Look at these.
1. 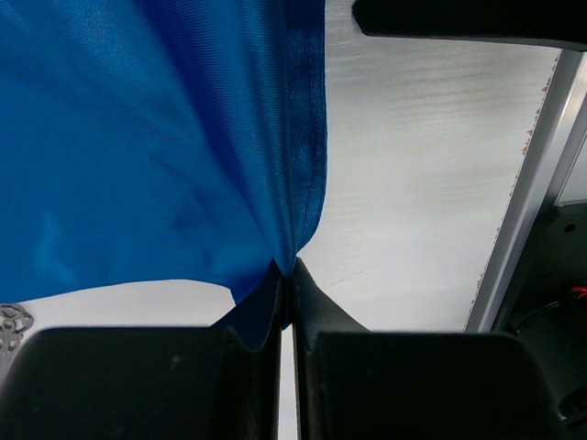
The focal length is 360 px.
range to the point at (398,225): 21.2 centimetres.
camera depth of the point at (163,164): 16.7 centimetres.
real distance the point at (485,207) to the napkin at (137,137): 19.0 centimetres.
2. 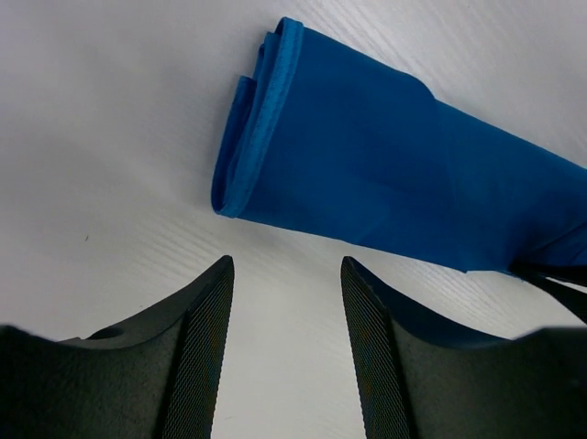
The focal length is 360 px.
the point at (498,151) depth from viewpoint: 19.8 centimetres.
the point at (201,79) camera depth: 16.6 centimetres.
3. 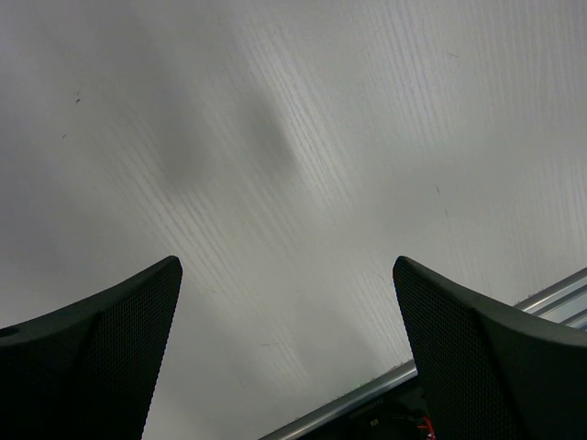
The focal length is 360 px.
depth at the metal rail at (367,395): 31.4 centimetres.
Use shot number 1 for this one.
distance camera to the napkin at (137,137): 16.0 centimetres.
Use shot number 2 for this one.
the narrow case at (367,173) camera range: 17.6 centimetres.
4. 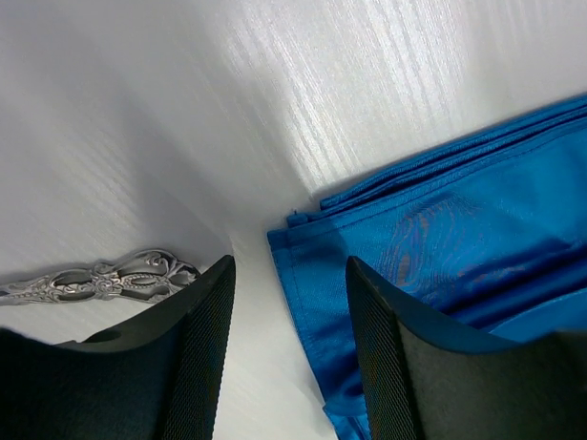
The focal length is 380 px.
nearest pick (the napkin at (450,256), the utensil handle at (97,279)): The utensil handle.
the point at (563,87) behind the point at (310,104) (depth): 2.1 centimetres.
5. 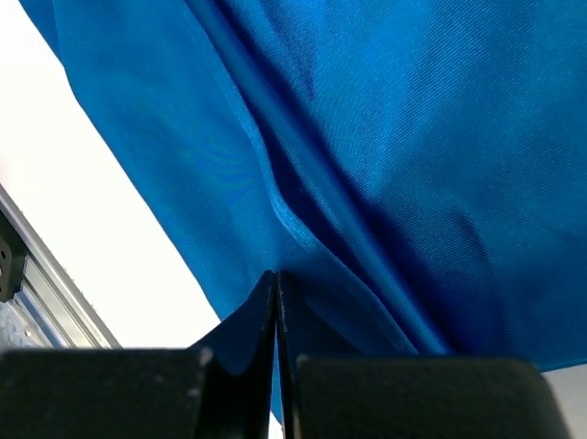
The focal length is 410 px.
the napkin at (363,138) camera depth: 11.9 centimetres.
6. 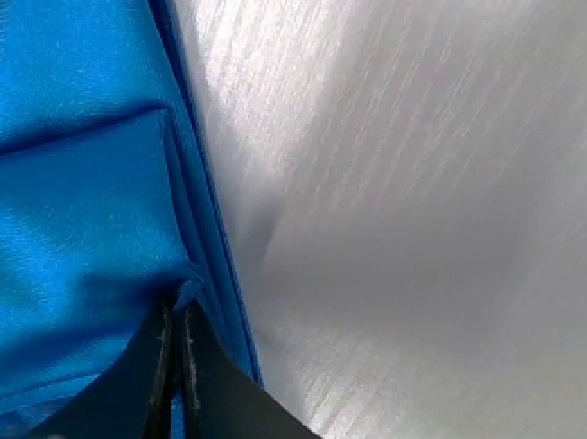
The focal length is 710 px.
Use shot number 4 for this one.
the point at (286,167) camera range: 13.9 centimetres.
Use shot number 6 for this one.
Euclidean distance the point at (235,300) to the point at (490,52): 6.7 centimetres.
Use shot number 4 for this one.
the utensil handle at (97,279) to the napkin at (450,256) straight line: 15.4 centimetres.
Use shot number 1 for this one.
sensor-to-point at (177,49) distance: 13.0 centimetres.
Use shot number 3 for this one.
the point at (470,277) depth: 28.6 centimetres.
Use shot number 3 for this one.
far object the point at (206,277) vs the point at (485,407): The point at (206,277).
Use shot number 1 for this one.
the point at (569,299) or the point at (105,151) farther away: The point at (569,299).
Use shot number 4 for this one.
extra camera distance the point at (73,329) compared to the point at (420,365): 8.5 centimetres.
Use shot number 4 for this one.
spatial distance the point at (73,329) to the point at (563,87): 22.1 centimetres.
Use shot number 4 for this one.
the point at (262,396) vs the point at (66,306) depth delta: 5.3 centimetres.
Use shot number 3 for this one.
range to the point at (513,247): 28.3 centimetres.
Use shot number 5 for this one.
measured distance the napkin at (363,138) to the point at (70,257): 21.0 centimetres.
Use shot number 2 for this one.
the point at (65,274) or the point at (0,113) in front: The point at (0,113).
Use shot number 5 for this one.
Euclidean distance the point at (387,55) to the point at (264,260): 8.0 centimetres.
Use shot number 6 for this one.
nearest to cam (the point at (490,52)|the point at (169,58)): The point at (490,52).
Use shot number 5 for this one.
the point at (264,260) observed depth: 15.0 centimetres.
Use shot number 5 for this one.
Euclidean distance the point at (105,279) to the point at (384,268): 17.5 centimetres.
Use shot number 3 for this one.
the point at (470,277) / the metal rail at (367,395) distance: 13.5 centimetres.
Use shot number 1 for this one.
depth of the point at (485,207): 21.0 centimetres.
